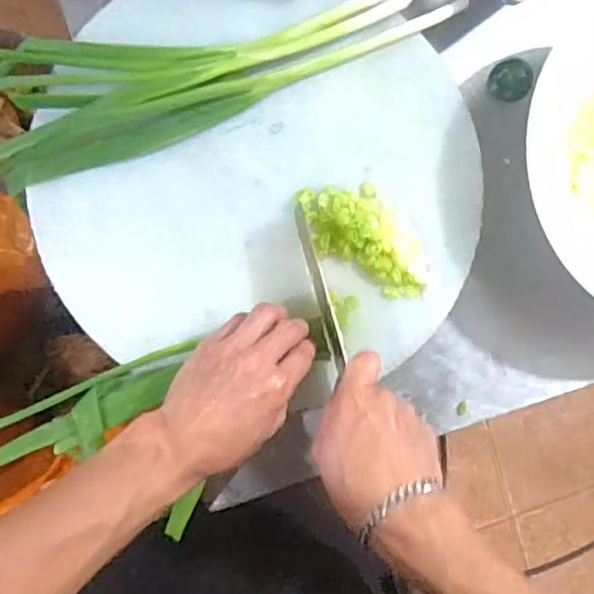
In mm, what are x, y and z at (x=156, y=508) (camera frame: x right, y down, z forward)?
(-85, 127, 375)

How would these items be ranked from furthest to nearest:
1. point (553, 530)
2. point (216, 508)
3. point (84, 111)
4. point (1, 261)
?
point (553, 530)
point (1, 261)
point (216, 508)
point (84, 111)

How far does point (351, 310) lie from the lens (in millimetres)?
508

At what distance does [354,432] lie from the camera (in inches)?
16.19

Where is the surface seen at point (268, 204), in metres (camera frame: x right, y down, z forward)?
(-0.023, -0.076, 0.505)

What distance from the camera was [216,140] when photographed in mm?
490

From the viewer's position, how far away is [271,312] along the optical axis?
44.5 cm

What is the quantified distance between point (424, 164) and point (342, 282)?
124 millimetres

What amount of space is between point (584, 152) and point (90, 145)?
1.370 ft

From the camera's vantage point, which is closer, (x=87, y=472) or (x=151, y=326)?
(x=87, y=472)

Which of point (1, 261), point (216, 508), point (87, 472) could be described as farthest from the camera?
point (1, 261)

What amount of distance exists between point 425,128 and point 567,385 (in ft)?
0.862

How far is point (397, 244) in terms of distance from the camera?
19.96 inches

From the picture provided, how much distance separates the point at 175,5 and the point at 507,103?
30.4 cm

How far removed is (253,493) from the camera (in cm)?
50.5

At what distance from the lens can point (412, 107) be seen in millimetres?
520

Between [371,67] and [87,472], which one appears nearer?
[87,472]

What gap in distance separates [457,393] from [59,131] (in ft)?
1.267

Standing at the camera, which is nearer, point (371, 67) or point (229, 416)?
point (229, 416)

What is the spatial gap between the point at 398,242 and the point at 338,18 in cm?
19.1

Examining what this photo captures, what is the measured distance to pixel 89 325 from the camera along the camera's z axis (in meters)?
0.478

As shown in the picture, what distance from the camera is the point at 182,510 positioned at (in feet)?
1.651

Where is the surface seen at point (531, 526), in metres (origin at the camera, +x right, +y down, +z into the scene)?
(0.524, 0.512, 1.389)
